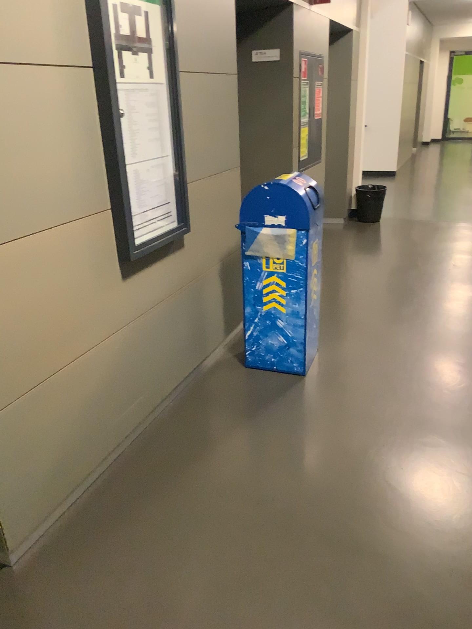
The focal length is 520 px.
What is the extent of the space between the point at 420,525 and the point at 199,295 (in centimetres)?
163

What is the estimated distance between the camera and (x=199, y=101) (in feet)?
8.78

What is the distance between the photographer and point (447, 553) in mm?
1784

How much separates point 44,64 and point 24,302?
0.76m

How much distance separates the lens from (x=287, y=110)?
160 inches

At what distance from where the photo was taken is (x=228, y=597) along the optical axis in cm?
166

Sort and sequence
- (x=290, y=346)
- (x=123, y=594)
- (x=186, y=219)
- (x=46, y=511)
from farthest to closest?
(x=290, y=346)
(x=186, y=219)
(x=46, y=511)
(x=123, y=594)

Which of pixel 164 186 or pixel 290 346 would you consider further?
pixel 290 346

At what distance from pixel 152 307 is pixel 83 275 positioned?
55 centimetres

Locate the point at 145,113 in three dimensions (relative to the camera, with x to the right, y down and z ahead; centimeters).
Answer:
(-38, -82, 221)

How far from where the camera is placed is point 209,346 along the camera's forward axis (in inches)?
125

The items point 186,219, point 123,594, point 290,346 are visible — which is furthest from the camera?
point 290,346

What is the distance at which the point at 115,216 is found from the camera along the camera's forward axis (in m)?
2.10

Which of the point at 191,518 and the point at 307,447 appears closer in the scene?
the point at 191,518

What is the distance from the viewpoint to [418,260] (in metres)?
4.81

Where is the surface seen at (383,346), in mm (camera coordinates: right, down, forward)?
(926, 242, 3258)

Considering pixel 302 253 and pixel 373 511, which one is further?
pixel 302 253

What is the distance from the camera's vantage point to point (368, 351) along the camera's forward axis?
3.21 meters

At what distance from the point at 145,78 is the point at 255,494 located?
5.78 ft

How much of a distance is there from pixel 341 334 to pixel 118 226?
186 cm

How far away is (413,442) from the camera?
7.73 feet

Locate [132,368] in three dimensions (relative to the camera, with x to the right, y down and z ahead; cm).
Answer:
(-47, 28, 238)

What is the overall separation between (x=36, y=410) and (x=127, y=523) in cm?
55
